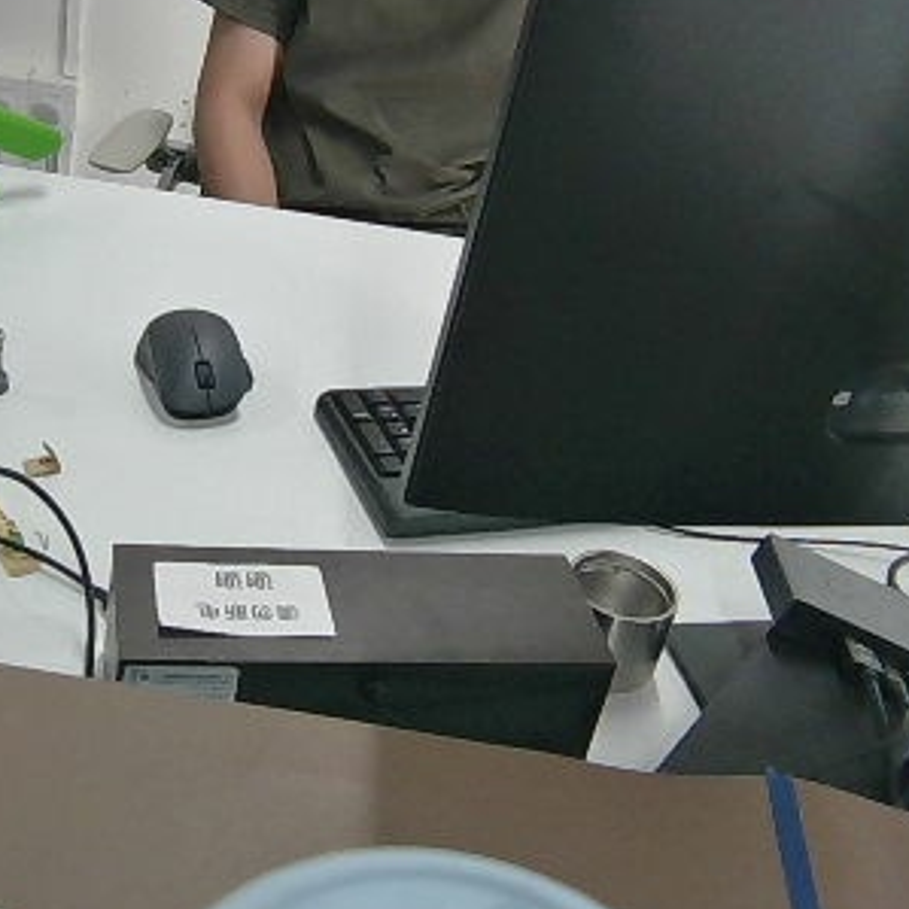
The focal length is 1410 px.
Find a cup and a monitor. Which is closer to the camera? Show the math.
Cup: at (630, 600), depth ≈ 73.4 cm
Monitor: at (883, 38), depth ≈ 49.7 cm
Comparison: 49.7 < 73.4
Closer: monitor
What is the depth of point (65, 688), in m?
0.531
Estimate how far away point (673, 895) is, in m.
0.483
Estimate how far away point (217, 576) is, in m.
0.657
